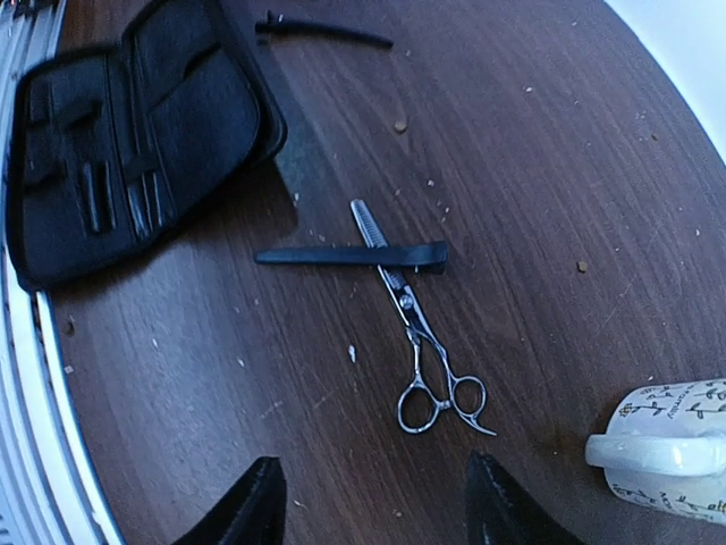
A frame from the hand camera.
1. Numbering the items starting from the image's left edge, which gets number 1, the mug or the black hair clip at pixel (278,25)?
The black hair clip.
2. Considering only the mug and the scissors, is the mug in the background or the foreground?
The foreground.
3. Moving the mug the least distance sideways to touch a side border, which border, left or right, would it touch?
Right.
4. If a waterline drawn on the image rose steadily from its bottom edge, which of the scissors or the mug would it reach first?
The mug.
5. When passing the black hair clip over to the scissors, does the object travel rightward in the photo?
Yes.
6. If this photo were flipped upside down, would the mug appear above the scissors?
Yes.
